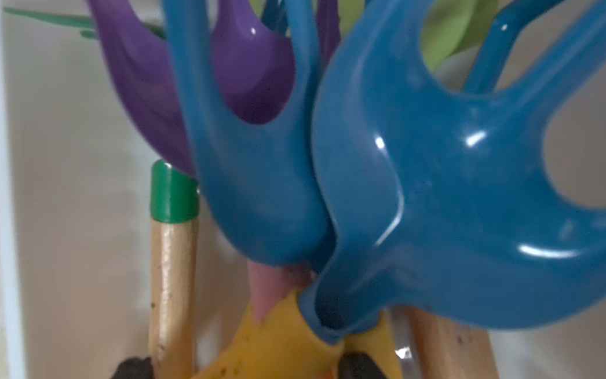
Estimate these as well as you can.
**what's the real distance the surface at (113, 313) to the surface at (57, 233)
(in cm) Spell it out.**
four centimetres

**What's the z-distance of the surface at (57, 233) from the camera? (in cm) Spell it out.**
twelve centimetres

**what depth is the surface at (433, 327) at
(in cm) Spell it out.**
fourteen centimetres

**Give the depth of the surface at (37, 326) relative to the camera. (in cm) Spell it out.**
eleven centimetres

